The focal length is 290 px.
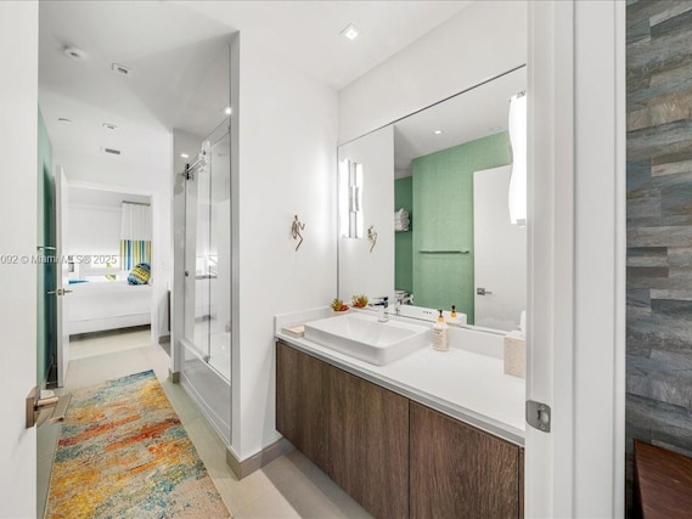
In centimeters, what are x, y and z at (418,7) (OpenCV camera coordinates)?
(38, -132, 151)

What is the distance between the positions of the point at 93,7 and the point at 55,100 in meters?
1.39

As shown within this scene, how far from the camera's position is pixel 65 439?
2094 mm

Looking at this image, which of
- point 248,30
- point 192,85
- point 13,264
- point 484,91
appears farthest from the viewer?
point 192,85

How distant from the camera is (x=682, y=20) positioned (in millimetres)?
811

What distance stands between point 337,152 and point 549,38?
176 cm

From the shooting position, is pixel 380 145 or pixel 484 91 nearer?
pixel 484 91

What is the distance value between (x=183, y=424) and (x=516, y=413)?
7.89 feet

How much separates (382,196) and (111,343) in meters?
4.61

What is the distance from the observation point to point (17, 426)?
562 mm

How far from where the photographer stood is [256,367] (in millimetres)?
1835

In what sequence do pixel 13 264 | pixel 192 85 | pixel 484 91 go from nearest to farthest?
pixel 13 264
pixel 484 91
pixel 192 85

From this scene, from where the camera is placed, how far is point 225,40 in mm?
1807

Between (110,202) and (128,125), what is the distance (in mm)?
3825

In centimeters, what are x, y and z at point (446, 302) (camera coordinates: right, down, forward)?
(60, 25, 171)

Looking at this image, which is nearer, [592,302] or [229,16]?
[592,302]

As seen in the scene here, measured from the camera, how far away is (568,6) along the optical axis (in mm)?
612

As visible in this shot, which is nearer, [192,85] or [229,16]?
[229,16]

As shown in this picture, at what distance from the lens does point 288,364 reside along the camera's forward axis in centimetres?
181

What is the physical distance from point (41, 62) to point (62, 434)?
2605 mm

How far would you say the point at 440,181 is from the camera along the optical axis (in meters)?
1.72

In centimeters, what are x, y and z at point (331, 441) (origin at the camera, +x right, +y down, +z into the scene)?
(-8, 96, 152)

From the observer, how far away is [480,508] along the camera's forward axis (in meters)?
0.96
